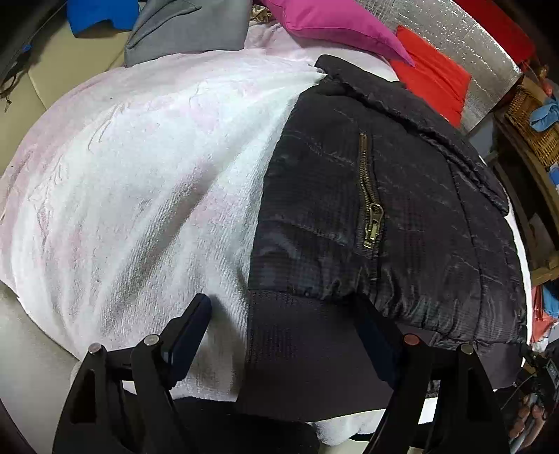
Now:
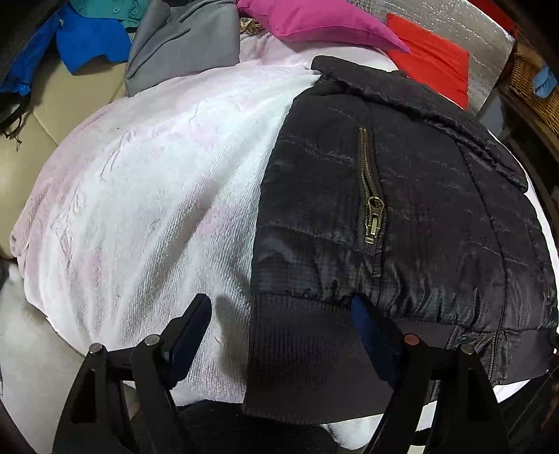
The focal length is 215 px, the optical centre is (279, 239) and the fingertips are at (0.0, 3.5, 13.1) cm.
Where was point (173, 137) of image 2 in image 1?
[171, 114]
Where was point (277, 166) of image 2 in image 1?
[282, 160]
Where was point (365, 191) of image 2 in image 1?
[365, 196]
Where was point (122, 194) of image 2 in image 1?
[110, 169]
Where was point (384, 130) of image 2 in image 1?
[383, 138]
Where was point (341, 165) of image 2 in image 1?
[343, 168]
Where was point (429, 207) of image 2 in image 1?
[422, 219]
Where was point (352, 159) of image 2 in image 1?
[353, 163]
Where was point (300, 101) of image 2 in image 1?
[306, 97]
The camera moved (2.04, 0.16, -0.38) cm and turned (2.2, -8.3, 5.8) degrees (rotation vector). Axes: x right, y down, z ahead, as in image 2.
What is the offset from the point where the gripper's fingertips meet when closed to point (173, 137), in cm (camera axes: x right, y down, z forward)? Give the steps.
Same point in image 1: (171, 114)
Lens distortion: too large to triangulate
Estimated depth ≈ 20.6 cm
Right of the camera ≈ -12.2 cm
Down from the camera ≈ -11.8 cm
From the fingertips = (right, down, depth) − fingertips = (-12.2, -11.8, 20.6) − (0.0, 3.5, 13.1) = (-12.2, -15.3, 7.5) cm
Between the fingers? no
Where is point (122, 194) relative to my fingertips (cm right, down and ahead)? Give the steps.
Same point in image 1: (110, 169)
Lens distortion: too large to triangulate
Estimated depth ≈ 17.1 cm
Right of the camera ≈ -15.9 cm
Down from the camera ≈ -4.6 cm
From the fingertips = (right, down, depth) − fingertips = (-15.9, -4.6, 17.1) − (0.0, 3.5, 13.1) = (-15.9, -8.1, 4.0) cm
Between the fingers? no
